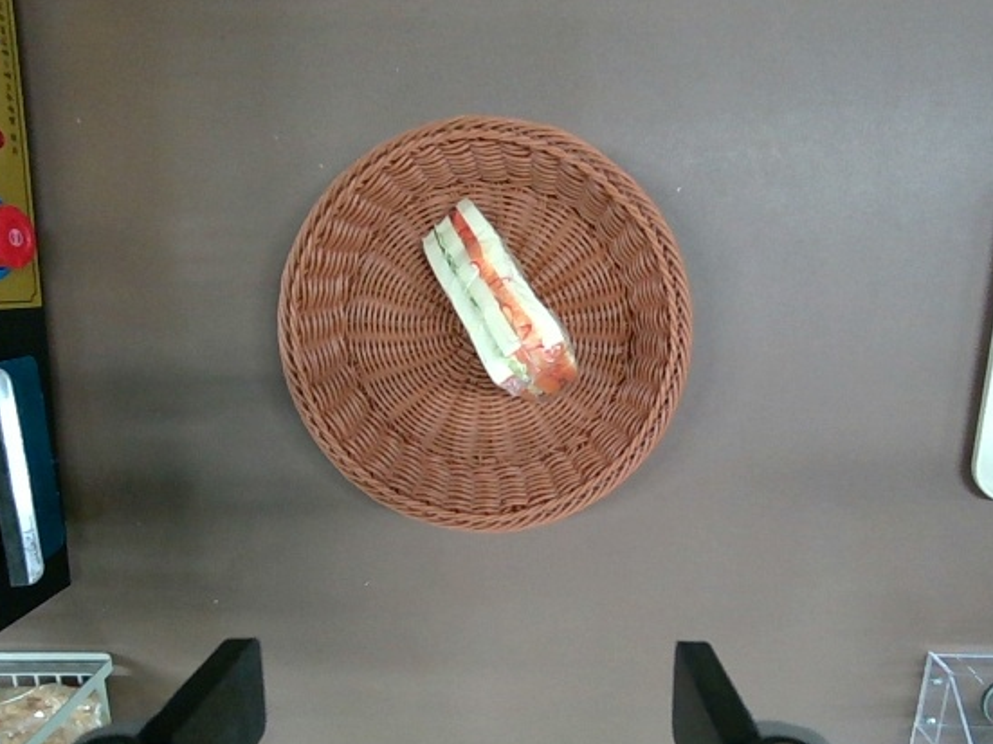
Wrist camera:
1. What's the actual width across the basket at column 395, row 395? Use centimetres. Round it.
29 centimetres
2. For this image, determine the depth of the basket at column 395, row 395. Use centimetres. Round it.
55 centimetres
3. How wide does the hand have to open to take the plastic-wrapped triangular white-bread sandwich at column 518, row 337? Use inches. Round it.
2 inches
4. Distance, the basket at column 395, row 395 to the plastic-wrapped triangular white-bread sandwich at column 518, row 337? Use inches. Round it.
6 inches
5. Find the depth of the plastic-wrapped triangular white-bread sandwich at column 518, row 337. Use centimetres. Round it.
42 centimetres
